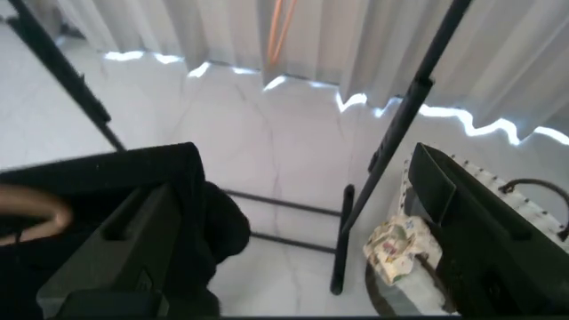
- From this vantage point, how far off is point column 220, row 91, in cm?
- 142.3 cm
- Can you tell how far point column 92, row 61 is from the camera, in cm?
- 152.0 cm
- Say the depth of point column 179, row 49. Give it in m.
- 1.376 m
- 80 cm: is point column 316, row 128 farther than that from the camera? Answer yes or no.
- yes
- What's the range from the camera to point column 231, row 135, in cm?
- 128.5 cm
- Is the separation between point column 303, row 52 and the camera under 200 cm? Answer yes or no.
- yes
